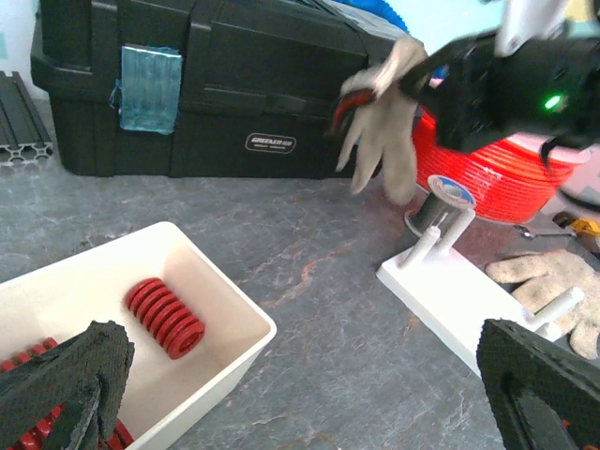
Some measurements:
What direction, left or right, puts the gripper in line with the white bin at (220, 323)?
left
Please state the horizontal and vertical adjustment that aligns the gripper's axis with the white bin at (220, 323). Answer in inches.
left by 2.3, then down by 3.5
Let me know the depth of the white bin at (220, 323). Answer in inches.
9.5
